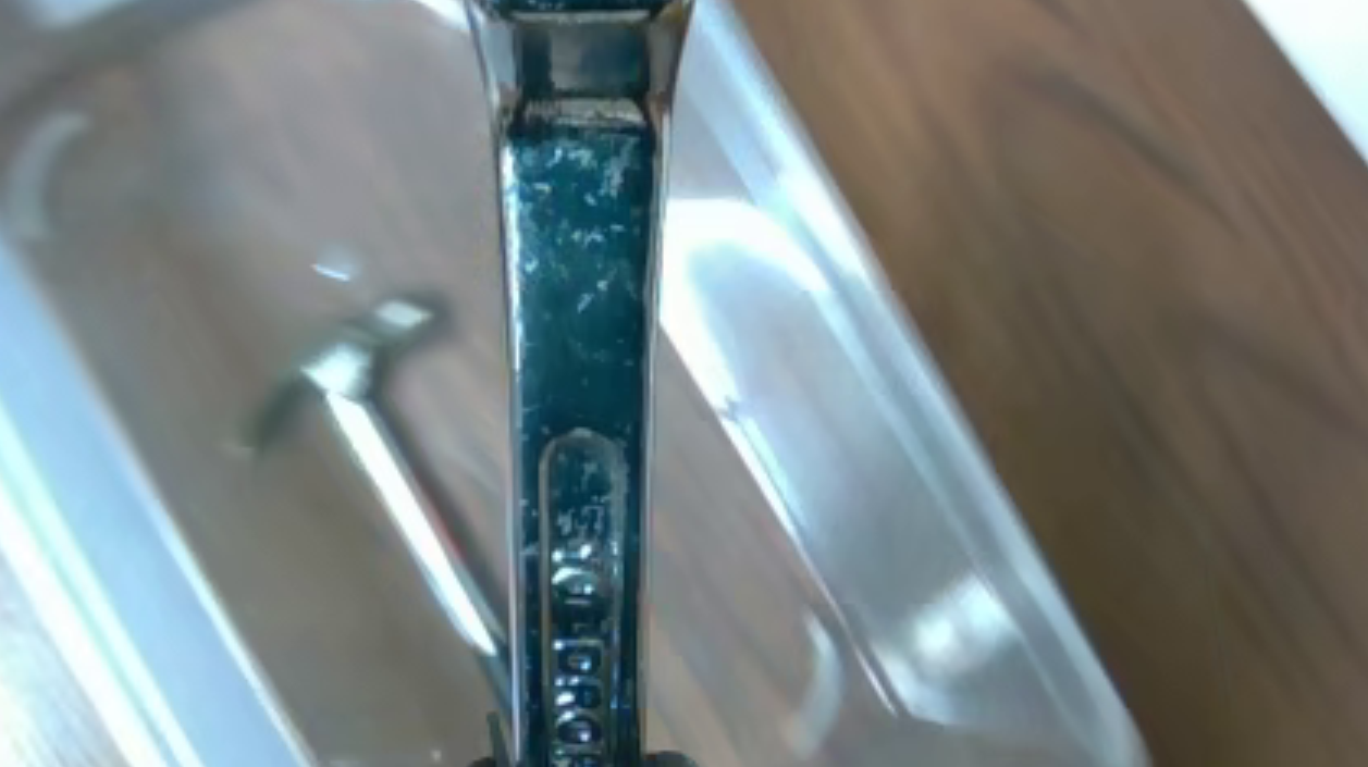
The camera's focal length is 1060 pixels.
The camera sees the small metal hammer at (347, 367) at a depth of 31.5 cm.
